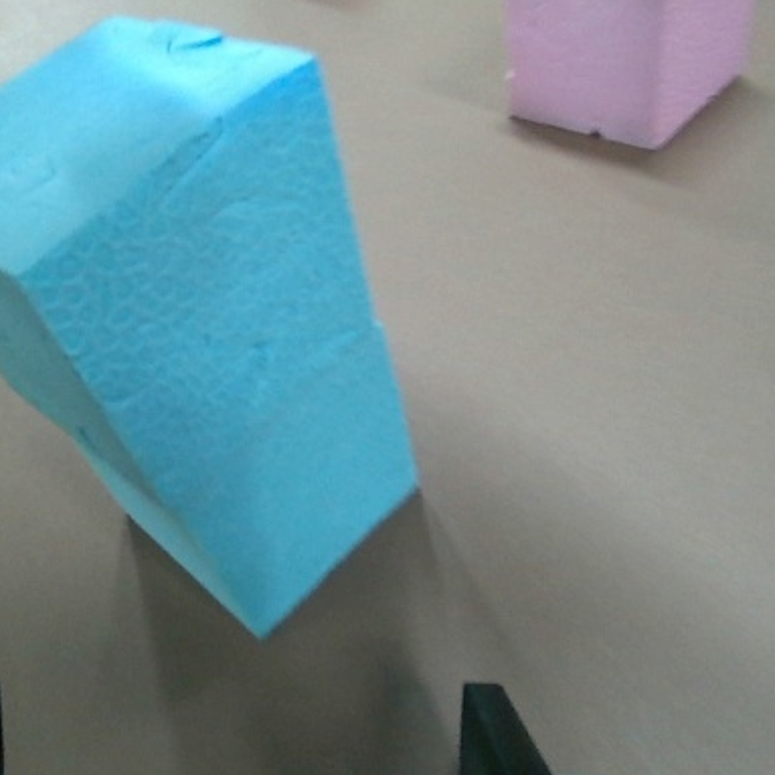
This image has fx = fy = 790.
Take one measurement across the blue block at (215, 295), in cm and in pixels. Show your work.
True size: about 12.6 cm
Endpoints: (45, 62), (379, 519)
Apparent size = sqrt((379 - 45)^2 + (519 - 62)^2) = 566 px
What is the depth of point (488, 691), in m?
0.141
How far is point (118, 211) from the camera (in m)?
0.111
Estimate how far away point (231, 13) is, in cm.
45.5
